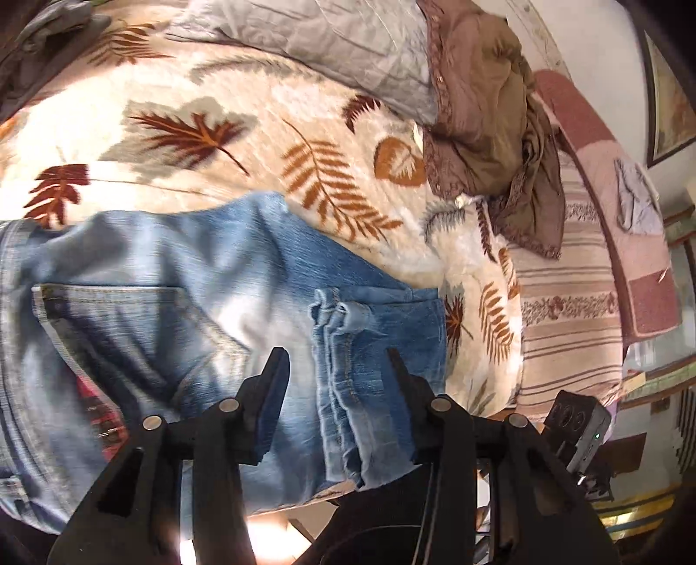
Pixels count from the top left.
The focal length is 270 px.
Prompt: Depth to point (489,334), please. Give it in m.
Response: 0.414

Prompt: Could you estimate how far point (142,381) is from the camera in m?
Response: 0.111

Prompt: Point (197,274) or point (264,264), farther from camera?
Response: point (264,264)

